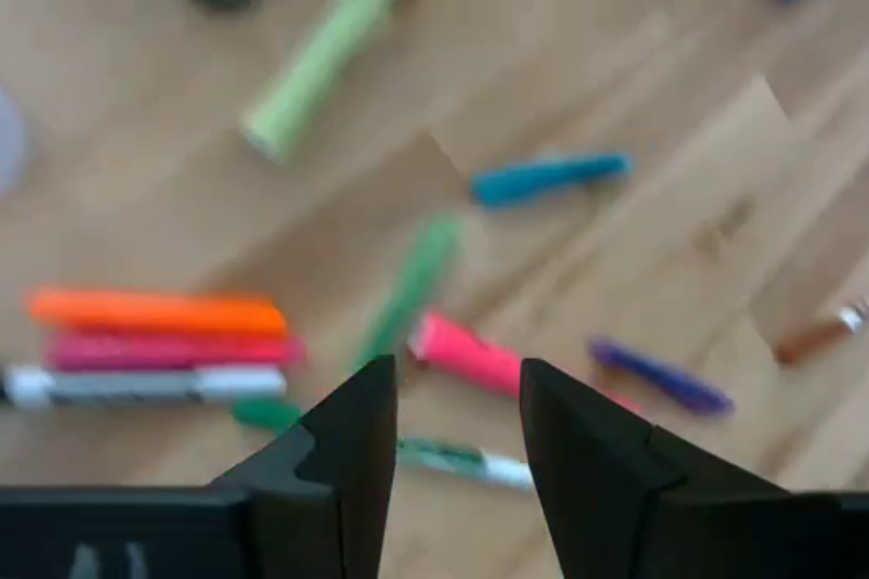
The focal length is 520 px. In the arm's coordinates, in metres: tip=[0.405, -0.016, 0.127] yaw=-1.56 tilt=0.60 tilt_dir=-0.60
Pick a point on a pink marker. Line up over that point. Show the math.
Pink marker: at (82, 351)
Spot straight below the gripper: (344, 374)
Gap right in the image ≈ -0.095 m
Gap up in the image ≈ 0.009 m
Image right, in the arm's axes = (cos(yaw), sin(yaw)) = (cos(-1.56), sin(-1.56)) = (0.011, -1.000)
Image up, in the arm's axes = (-sin(yaw), cos(yaw)) = (1.000, 0.011)
Move = gap right × image right + gap up × image up = -0.095 × (0.011, -1.000) + 0.009 × (1.000, 0.011) = (0.008, 0.095) m
Target = tip + move = (0.405, -0.016) + (0.008, 0.095) = (0.413, 0.079) m
Length of the move = √(0.008² + 0.095²) = 0.095 m
Already lined up (within 0.02 m)? 0.095 ≥ 0.02, so no
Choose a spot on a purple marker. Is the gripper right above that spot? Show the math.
Purple marker: at (679, 385)
Spot straight below the gripper: (344, 374)
Gap right in the image ≈ 0.168 m
Gap up in the image ≈ -0.007 m
Image right, in the arm's axes = (cos(yaw), sin(yaw)) = (cos(-1.56), sin(-1.56)) = (0.011, -1.000)
Image up, in the arm's axes = (-sin(yaw), cos(yaw)) = (1.000, 0.011)
Move = gap right × image right + gap up × image up = 0.168 × (0.011, -1.000) + (-0.007) × (1.000, 0.011) = (-0.005, -0.168) m
Target = tip + move = (0.405, -0.016) + (-0.005, -0.168) = (0.400, -0.184) m
Length of the move = √((-0.005)² + (-0.168)²) = 0.168 m
Lined up (within 0.02 m)? 0.168 ≥ 0.02, so no
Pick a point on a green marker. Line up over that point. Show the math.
Green marker: at (275, 126)
Spot straight below the gripper: (344, 374)
Gap right in the image ≈ -0.033 m
Gap up in the image ≈ 0.095 m
Image right, in the arm's axes = (cos(yaw), sin(yaw)) = (cos(-1.56), sin(-1.56)) = (0.011, -1.000)
Image up, in the arm's axes = (-sin(yaw), cos(yaw)) = (1.000, 0.011)
Move = gap right × image right + gap up × image up = -0.033 × (0.011, -1.000) + 0.095 × (1.000, 0.011) = (0.095, 0.034) m
Target = tip + move = (0.405, -0.016) + (0.095, 0.034) = (0.500, 0.018) m
Length of the move = √(0.095² + 0.034²) = 0.101 m
Already lined up (within 0.02 m)? 0.101 ≥ 0.02, so no
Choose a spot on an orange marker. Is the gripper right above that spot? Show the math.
Orange marker: at (100, 311)
Spot straight below the gripper: (344, 374)
Gap right in the image ≈ -0.090 m
Gap up in the image ≈ 0.023 m
Image right, in the arm's axes = (cos(yaw), sin(yaw)) = (cos(-1.56), sin(-1.56)) = (0.011, -1.000)
Image up, in the arm's axes = (-sin(yaw), cos(yaw)) = (1.000, 0.011)
Move = gap right × image right + gap up × image up = -0.090 × (0.011, -1.000) + 0.023 × (1.000, 0.011) = (0.022, 0.090) m
Target = tip + move = (0.405, -0.016) + (0.022, 0.090) = (0.427, 0.074) m
Length of the move = √(0.022² + 0.090²) = 0.093 m
Lined up (within 0.02 m)? 0.093 ≥ 0.02, so no
